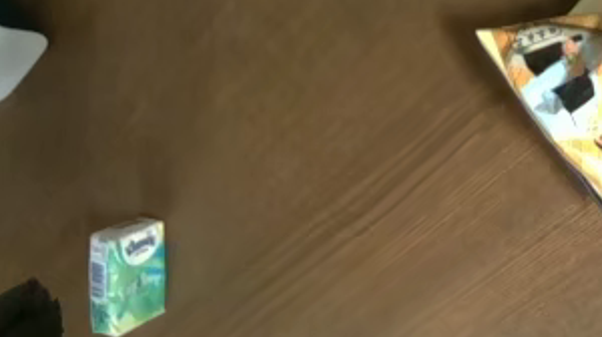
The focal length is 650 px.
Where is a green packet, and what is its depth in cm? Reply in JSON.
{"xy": [125, 265], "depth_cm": 46.8}
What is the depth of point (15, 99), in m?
0.54
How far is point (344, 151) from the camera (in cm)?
44.3
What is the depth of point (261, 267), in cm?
47.6
